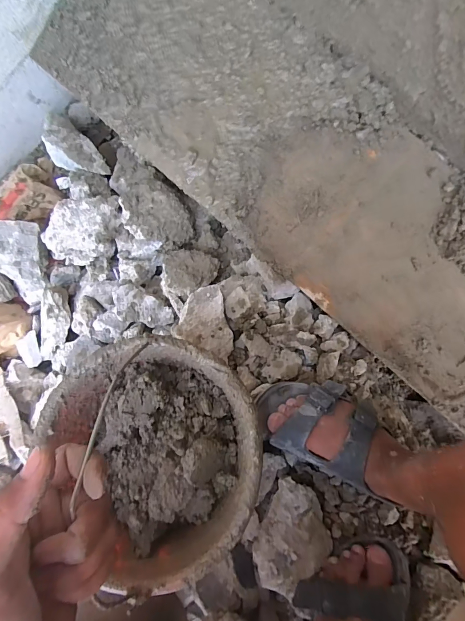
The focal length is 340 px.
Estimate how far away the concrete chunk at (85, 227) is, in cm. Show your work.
Endpoints: (41, 235), (116, 234)
Real span: about 13.9 cm
Span in pixels = sqrt((116 - 41)^2 + (235 - 234)^2) = 75 px
Distance from the camera = focal length * real span / span in pixels = 340 * 13.9 / 75 = 63.0 cm
